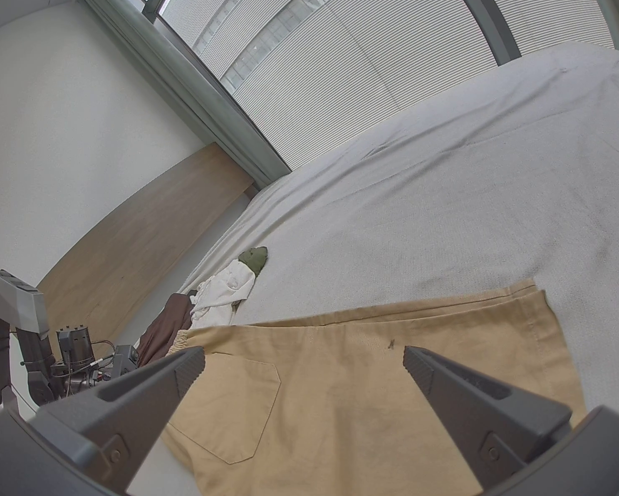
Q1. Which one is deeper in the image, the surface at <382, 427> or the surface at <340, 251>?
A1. The surface at <340, 251>, by depth.

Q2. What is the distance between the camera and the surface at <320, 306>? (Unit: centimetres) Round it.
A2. Depth: 29 centimetres.

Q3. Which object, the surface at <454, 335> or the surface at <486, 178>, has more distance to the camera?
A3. That would be the surface at <486, 178>.

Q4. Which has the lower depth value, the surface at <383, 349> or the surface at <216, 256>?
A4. The closer one is the surface at <383, 349>.

